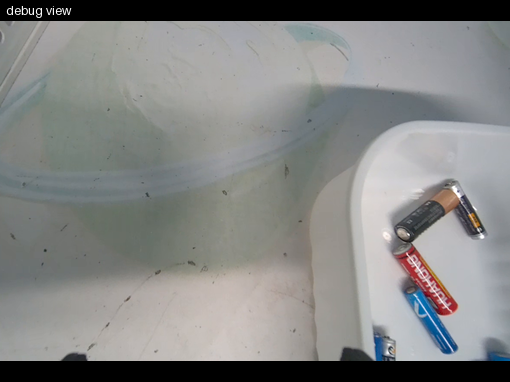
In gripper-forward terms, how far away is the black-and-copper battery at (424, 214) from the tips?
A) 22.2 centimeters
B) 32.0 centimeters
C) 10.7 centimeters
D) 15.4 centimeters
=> C)
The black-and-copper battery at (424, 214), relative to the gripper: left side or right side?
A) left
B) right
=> B)
